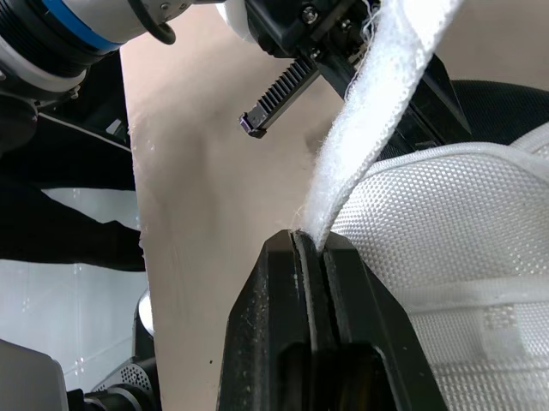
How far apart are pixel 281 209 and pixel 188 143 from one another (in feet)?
0.317

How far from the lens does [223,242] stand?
19.8 cm

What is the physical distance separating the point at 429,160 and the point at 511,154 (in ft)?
0.074

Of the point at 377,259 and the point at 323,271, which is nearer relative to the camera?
the point at 323,271

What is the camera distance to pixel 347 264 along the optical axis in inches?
2.72

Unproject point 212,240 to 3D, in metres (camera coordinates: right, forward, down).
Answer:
(-0.037, 0.203, 0.018)

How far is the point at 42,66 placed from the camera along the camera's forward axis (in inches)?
6.83

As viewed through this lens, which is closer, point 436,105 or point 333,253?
point 333,253

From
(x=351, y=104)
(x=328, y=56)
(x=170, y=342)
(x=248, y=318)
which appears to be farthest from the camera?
(x=170, y=342)

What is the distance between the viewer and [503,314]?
0.296 feet

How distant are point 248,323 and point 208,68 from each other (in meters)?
0.232

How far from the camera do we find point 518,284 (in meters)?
0.091

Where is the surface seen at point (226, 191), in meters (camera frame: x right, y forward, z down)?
(-0.029, 0.207, -0.011)

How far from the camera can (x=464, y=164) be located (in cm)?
9.6

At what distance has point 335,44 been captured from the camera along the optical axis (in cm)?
12.1

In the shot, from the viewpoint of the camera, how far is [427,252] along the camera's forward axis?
0.097m

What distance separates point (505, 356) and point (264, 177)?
13.8cm

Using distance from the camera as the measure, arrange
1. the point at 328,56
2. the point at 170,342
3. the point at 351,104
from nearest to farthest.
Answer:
the point at 351,104 → the point at 328,56 → the point at 170,342

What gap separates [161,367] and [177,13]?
7.94 inches

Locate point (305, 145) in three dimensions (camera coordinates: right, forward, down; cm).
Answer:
(1.8, 18.4, -3.5)

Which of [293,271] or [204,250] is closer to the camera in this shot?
[293,271]

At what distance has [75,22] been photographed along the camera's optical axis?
6.25 inches
